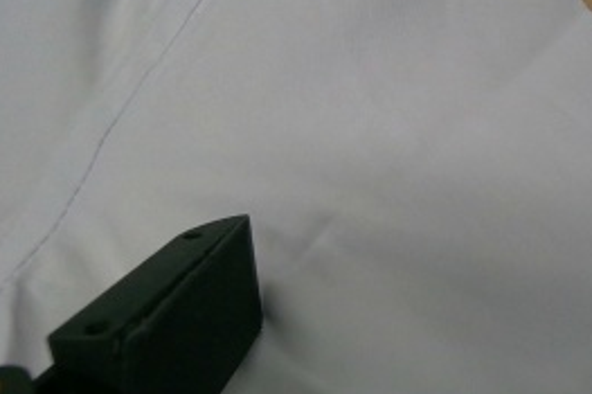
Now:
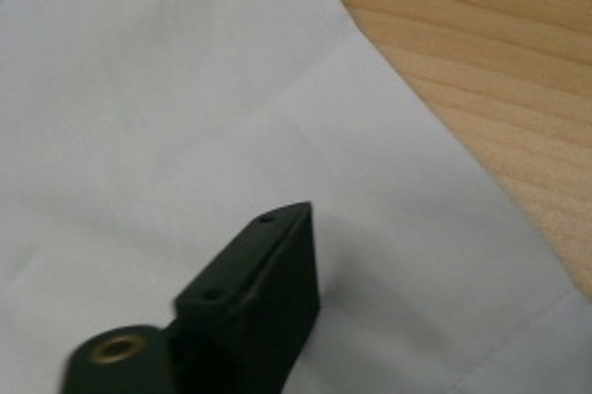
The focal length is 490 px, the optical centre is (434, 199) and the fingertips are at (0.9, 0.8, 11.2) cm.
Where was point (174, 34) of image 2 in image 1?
[406, 10]
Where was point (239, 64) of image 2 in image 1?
[478, 40]
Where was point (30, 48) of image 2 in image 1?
[267, 22]
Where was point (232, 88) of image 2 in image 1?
[478, 64]
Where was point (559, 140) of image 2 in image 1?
out of view
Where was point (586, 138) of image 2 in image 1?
out of view
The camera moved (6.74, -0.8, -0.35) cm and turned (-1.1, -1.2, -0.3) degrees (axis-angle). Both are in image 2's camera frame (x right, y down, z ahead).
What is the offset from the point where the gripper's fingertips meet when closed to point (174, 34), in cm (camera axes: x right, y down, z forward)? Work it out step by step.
In image 1: (406, 10)
Lens distortion: small
Without the rotation = (406, 10) rotated by (1.1, 1.2, 0.3) degrees = (417, -1)
Disparity in x = 417 − 174 = 243 px
Pixels from centre = 417 − 434 = -17 px
Depth = (focal length × move right − pixels from centre × move ahead) ÷ disparity = (490 × 6.74 − (-17) × (-0.35)) ÷ 243 = (3302.6 − 5.95) ÷ 243 = 3296.65 ÷ 243 = 13.6 cm
Right of the camera = (x − centre x) × depth ÷ focal length = (174 − 434) × 13.6 ÷ 490 = -7.2 cm
Down from the camera = (y − centre y) × depth ÷ focal length = (34 − 199) × 13.6 ÷ 490 = -4.6 cm
From the fingertips = (right, down, depth) − fingertips = (-7.2, -4.6, 13.6) − (0.9, 0.8, 11.2) = (-8.1, -5.4, 2.4) cm
If I closed now, would that point be between the fingertips? no
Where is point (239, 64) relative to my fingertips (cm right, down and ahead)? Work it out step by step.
In image 1: (478, 40)
Lens distortion: small
Without the rotation = (478, 40) rotated by (1.1, 1.2, 0.3) degrees = (490, 29)
Disparity in x = 490 − 239 = 251 px
Pixels from centre = 490 − 434 = 56 px
Depth = (focal length × move right − pixels from centre × move ahead) ÷ disparity = (490 × 6.74 − 56 × (-0.35)) ÷ 251 = (3302.6 − (-19.6)) ÷ 251 = 3322.2 ÷ 251 = 13.2 cm
Right of the camera = (x − centre x) × depth ÷ focal length = (239 − 434) × 13.2 ÷ 490 = -5.3 cm
Down from the camera = (y − centre y) × depth ÷ focal length = (64 − 199) × 13.2 ÷ 490 = -3.6 cm
From the fingertips = (right, down, depth) − fingertips = (-5.3, -3.6, 13.2) − (0.9, 0.8, 11.2) = (-6.2, -4.4, 2.0) cm
If I closed now, would that point be between the fingertips? no
